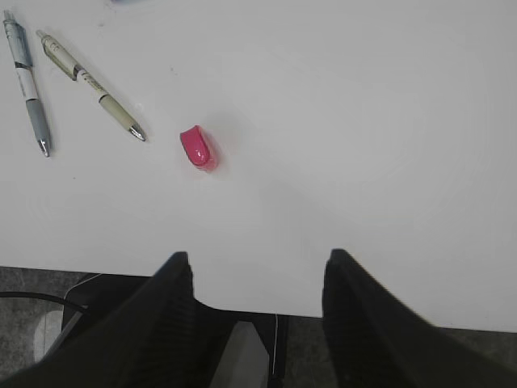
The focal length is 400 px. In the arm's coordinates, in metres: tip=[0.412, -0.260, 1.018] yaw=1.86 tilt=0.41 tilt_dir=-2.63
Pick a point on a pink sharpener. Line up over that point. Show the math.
Pink sharpener: at (198, 147)
Where the gripper would land: (276, 200)
Error right in the picture ≈ -0.064 m
Error up in the picture ≈ 0.046 m
Picture right, in the arm's axes = (cos(yaw), sin(yaw)) = (cos(1.86), sin(1.86)) = (-0.285, 0.958)
Picture up, in the arm's axes = (-sin(yaw), cos(yaw)) = (-0.958, -0.285)
Move = error right × picture right + error up × picture up = -0.064 × (-0.285, 0.958) + 0.046 × (-0.958, -0.285) = (-0.026, -0.074) m
Goal = tip + move = (0.412, -0.260) + (-0.026, -0.074) = (0.386, -0.334) m
Distance to move = √((-0.026)² + (-0.074)²) = 0.078 m
Lined up before the move (within 0.02 m)? 0.078 ≥ 0.02, so no
